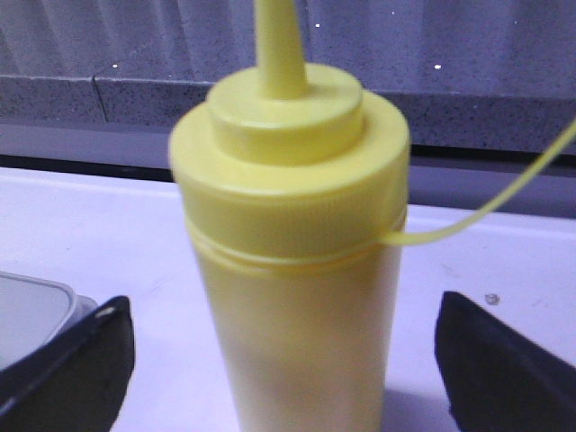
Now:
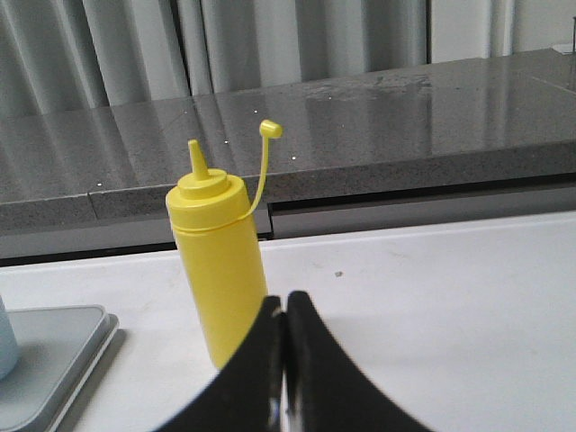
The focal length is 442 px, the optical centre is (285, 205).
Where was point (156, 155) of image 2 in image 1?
[209, 32]
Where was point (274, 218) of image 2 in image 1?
hidden
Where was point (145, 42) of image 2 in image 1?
out of view
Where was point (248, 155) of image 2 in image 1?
[355, 51]
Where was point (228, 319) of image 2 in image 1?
out of view
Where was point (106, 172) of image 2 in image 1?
[131, 48]
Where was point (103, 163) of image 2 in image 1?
[133, 34]
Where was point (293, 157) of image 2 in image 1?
[437, 66]
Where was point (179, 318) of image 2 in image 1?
[203, 322]
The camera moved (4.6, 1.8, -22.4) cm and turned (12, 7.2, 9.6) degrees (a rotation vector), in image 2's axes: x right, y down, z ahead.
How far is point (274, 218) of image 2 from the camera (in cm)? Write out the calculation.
Match in image 1: hidden, so can't triangulate
Estimated depth ≈ 58.7 cm
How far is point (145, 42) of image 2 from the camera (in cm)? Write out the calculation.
Match in image 1: out of view, so can't triangulate
Estimated depth ≈ 108.3 cm
